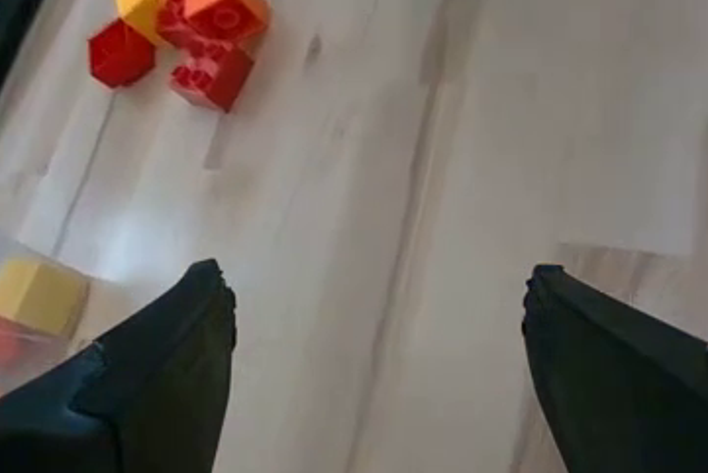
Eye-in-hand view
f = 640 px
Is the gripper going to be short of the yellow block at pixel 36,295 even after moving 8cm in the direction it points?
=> yes
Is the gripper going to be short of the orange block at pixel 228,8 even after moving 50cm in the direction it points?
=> no
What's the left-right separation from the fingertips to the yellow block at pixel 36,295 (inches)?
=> left: 6in
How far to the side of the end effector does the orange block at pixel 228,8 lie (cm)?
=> left: 6cm
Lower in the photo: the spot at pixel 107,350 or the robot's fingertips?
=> the spot at pixel 107,350
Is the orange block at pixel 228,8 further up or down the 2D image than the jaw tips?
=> up
